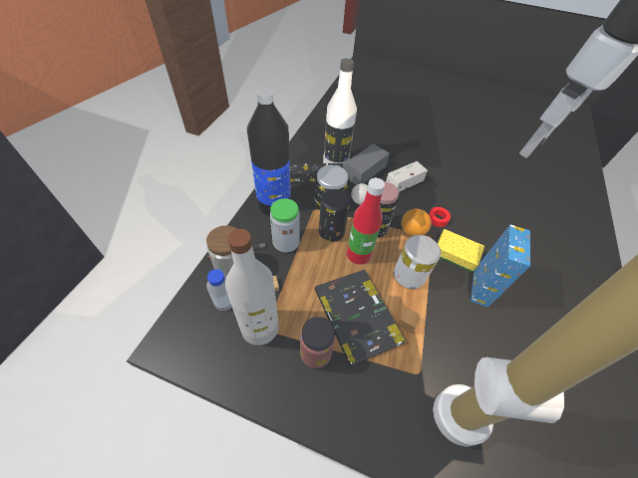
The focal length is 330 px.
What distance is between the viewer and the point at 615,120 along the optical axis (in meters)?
2.10

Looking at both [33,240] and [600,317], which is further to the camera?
[33,240]

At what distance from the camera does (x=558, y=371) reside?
0.35 m

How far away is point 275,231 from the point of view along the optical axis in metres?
0.74

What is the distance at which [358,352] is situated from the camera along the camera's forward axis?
64.9 centimetres

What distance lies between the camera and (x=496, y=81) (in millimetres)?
1339

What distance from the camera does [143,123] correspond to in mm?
2394

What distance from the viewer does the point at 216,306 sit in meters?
0.69

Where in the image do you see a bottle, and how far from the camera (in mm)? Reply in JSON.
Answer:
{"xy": [251, 291], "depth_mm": 504}

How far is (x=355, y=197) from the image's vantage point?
87.5cm

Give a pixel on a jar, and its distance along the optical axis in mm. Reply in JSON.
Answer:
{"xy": [285, 225], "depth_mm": 713}

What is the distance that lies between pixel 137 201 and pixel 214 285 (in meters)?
1.60

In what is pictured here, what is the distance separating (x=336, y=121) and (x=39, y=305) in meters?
1.51

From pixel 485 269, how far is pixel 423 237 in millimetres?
152

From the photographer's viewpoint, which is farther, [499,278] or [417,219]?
[417,219]

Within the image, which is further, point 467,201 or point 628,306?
point 467,201

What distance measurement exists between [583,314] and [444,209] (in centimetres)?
59.8

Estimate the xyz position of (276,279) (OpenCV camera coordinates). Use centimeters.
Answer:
(-9.3, 8.9, 73.5)

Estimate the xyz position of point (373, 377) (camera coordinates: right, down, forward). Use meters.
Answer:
(0.103, 0.264, 0.635)
